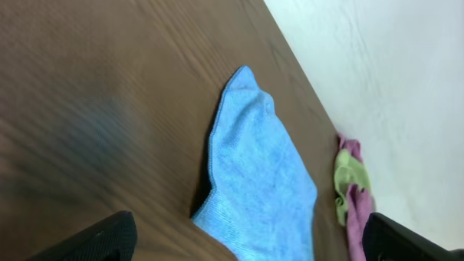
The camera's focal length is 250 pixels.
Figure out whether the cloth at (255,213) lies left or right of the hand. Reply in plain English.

In the photo, the cloth at (255,213) is found to the right of the gripper.

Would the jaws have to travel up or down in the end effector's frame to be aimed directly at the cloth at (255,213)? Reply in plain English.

To aim directly at the cloth at (255,213), the end effector must shift, in its own frame, down.

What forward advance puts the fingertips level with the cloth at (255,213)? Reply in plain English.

The axial distance from the jaws to the cloth at (255,213) is 175 millimetres.

